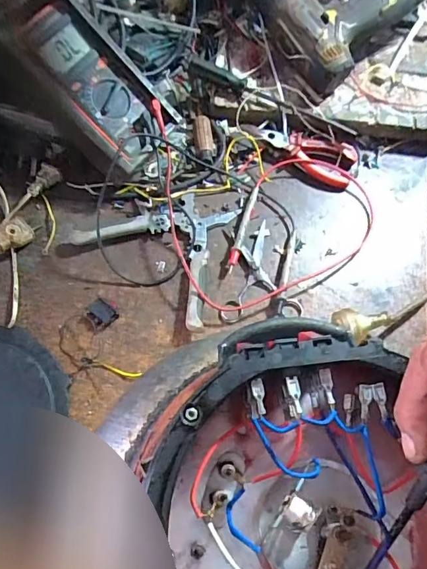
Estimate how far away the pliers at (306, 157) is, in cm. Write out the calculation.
Edges: (243, 130), (357, 154)
Actual span across the line of sight ≈ 14.1 cm
Span in pixels = √((357 - 243)² + (154 - 130)²) = 116 px
Focal length ≈ 450 px
Distance = focal length · actual span / span in pixels = 450 · 14.1 / 116 = 54.7 cm
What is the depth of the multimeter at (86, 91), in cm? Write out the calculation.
Edges: (39, 9), (138, 162)
Actual span across the line of sight ≈ 20.1 cm
Span in pixels = √((138 - 39)² + (162 - 9)²) = 182 px
Distance = focal length · actual span / span in pixels = 450 · 20.1 / 182 = 49.7 cm
